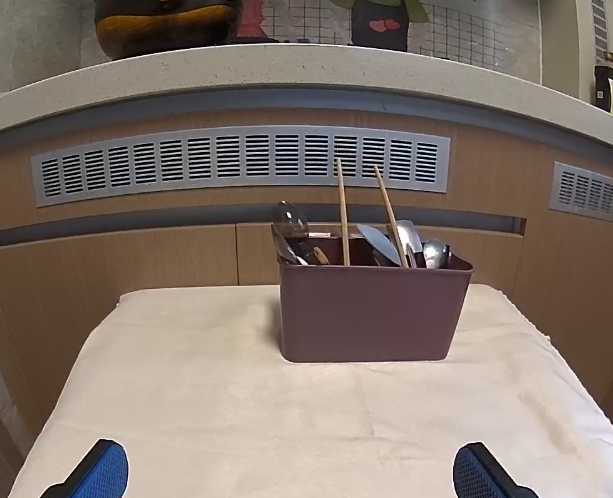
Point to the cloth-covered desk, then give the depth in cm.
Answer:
(288, 437), 27.4 cm

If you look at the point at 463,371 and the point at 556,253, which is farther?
the point at 556,253

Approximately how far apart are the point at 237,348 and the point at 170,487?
7.13 inches

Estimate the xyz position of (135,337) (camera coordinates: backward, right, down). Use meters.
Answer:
(-0.402, -0.196, 0.096)

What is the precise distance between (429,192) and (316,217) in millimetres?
165

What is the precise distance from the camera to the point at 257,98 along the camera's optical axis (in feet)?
1.543

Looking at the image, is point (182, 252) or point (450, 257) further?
point (182, 252)

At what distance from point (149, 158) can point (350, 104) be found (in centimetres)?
27.2

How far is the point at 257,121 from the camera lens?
48.0 centimetres

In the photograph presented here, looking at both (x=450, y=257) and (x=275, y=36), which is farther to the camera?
(x=275, y=36)

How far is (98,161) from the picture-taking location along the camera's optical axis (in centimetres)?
47.2

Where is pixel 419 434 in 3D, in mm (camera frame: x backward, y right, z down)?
(-279, 94, 147)

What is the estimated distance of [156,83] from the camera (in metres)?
0.428

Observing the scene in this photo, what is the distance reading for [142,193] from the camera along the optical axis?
0.494 meters

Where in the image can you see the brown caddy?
[372, 312]

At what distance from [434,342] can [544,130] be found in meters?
0.399

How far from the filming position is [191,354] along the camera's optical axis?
378 millimetres

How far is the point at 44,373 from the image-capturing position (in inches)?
22.34

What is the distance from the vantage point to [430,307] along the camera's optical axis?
355 millimetres
